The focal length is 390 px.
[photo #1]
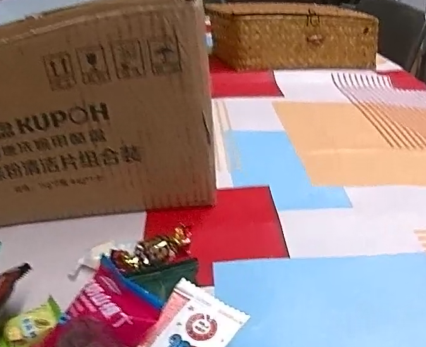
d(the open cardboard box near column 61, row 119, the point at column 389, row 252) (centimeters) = 23.5
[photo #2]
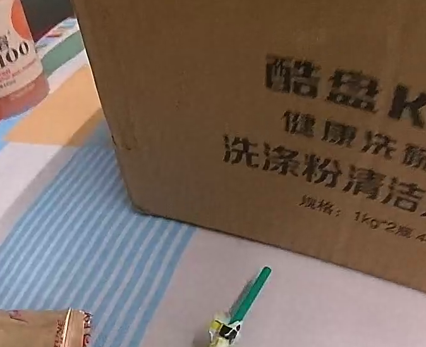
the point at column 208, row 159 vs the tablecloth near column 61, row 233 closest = point at column 208, row 159
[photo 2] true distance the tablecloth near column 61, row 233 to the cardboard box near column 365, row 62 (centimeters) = 16.2
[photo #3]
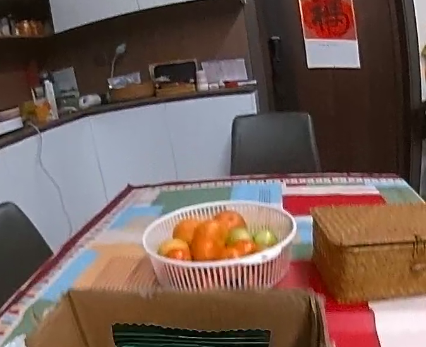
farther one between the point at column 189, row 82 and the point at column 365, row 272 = point at column 189, row 82
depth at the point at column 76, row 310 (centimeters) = 34.1
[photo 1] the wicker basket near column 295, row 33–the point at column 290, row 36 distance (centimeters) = 0.8
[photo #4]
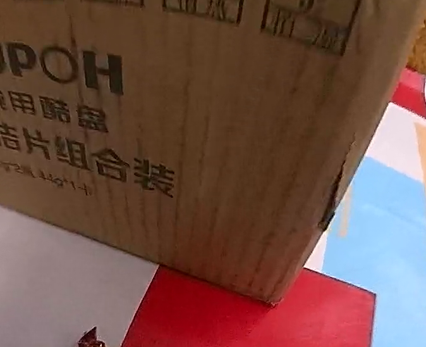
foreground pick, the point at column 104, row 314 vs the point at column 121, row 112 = point at column 121, row 112
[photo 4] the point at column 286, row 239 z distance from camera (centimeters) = 11.9
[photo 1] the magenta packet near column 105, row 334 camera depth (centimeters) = 16.4
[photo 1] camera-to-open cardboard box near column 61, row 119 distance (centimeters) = 24.3
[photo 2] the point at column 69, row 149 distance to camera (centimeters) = 25.0
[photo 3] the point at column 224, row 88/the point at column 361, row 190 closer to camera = point at column 361, row 190
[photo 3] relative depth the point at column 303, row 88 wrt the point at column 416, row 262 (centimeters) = 187.0
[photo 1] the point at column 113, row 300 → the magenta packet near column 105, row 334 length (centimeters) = 1.6
